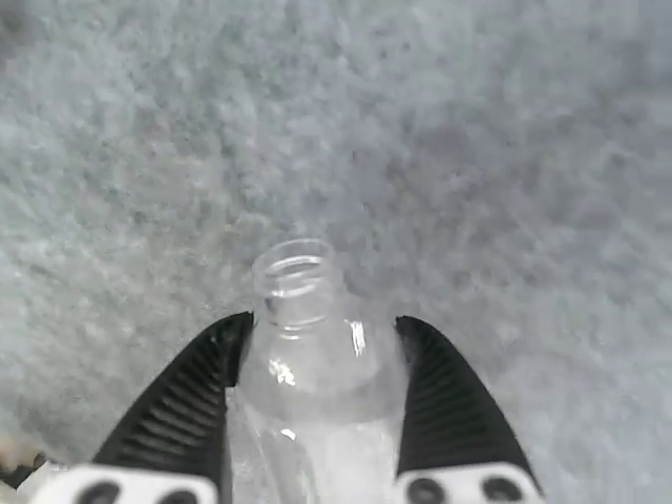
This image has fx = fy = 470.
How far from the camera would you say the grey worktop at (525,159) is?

134 mm.

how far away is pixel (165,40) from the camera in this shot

127 mm.

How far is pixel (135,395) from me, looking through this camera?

189 mm.

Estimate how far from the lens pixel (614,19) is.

116 mm.

